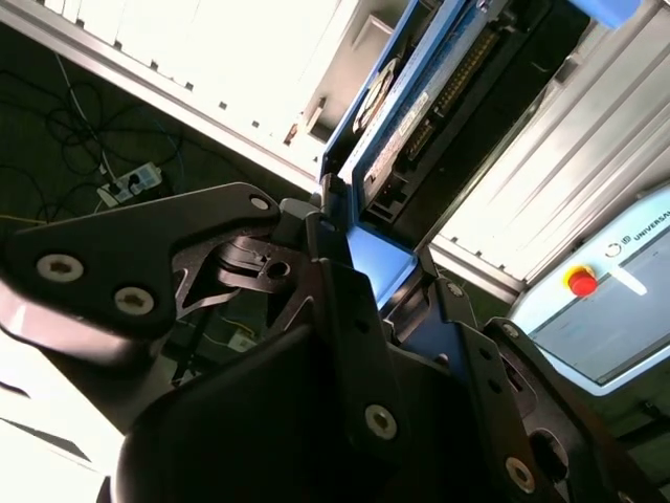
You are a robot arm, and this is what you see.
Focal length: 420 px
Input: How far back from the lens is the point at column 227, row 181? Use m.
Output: About 1.399 meters.
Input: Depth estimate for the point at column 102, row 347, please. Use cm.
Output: 6.4 centimeters from the camera.
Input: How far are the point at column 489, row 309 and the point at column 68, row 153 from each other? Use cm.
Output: Roughly 163.5 centimeters.
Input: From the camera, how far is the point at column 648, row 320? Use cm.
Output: 53.6 centimeters, roughly.
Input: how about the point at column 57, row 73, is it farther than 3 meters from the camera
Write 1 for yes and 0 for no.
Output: 0
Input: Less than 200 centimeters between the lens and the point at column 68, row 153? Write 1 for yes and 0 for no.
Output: 1
